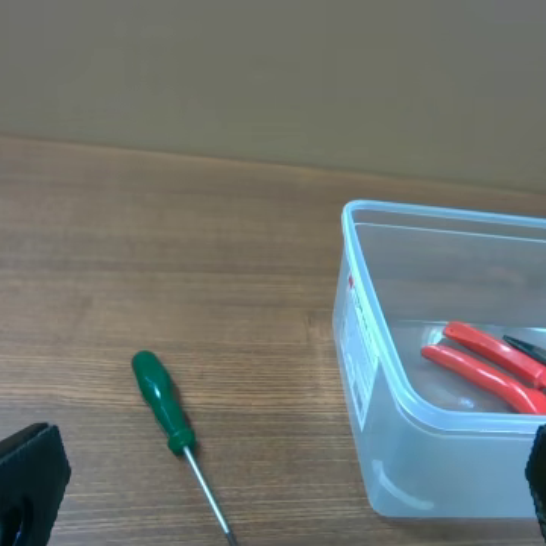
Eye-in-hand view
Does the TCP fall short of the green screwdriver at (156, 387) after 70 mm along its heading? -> yes
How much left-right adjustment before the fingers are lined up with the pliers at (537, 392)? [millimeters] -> 155 mm to the right, roughly.
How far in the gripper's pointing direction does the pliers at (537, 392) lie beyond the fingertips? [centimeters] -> Approx. 18.5 cm.
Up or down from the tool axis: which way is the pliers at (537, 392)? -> In the gripper's own frame, pointing straight at the pliers at (537, 392) requires the gripper to move down.
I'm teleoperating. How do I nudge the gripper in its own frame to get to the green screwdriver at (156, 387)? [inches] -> In gripper coordinates, the offset from the fingertips to the green screwdriver at (156, 387) is 3.3 in to the left, 4.4 in down and 6.2 in forward.
